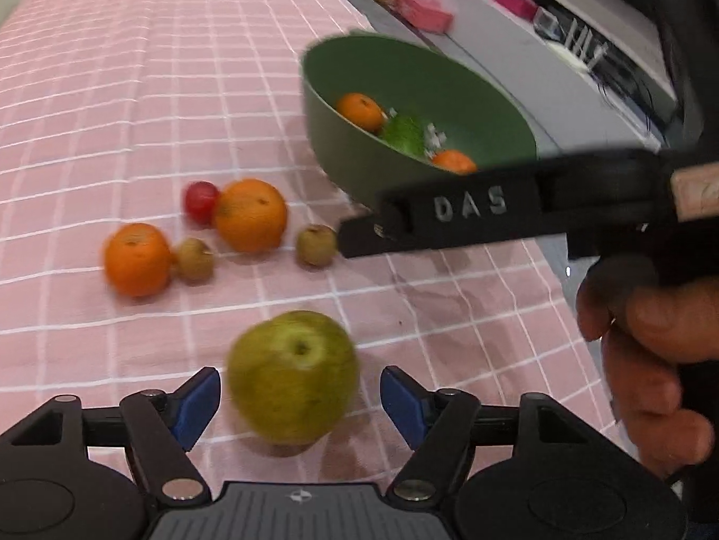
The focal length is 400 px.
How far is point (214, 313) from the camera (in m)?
0.23
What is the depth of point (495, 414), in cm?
8.9
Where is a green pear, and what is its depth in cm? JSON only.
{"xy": [292, 377], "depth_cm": 15.1}
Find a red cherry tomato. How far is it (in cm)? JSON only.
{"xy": [199, 201], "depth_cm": 24.8}
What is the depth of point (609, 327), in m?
0.11
